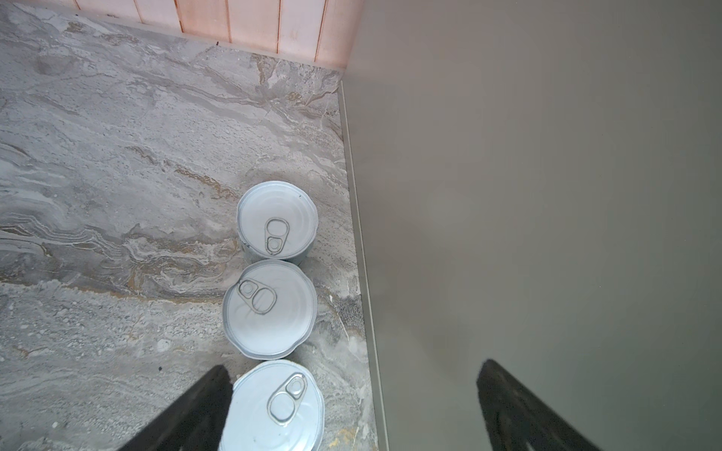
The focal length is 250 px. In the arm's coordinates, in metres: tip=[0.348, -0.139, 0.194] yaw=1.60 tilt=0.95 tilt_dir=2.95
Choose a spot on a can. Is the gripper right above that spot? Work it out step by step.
Can: at (276, 209)
Where the gripper would land: (305, 371)
Error right in the image ≈ -0.038 m
Error up in the image ≈ 0.128 m
Image right, in the arm's axes = (cos(yaw), sin(yaw)) = (cos(1.60), sin(1.60)) = (-0.029, 1.000)
Image up, in the arm's axes = (-sin(yaw), cos(yaw)) = (-1.000, -0.029)
Move = error right * image right + error up * image up = -0.038 * (-0.029, 1.000) + 0.128 * (-1.000, -0.029) = (-0.127, -0.042) m
New position = tip + move = (0.348, -0.139) + (-0.127, -0.042) = (0.221, -0.181) m
Distance to move = sqrt((-0.127)^2 + (-0.042)^2) = 0.134 m
Lined up (within 0.02 m)? 0.134 >= 0.02, so no
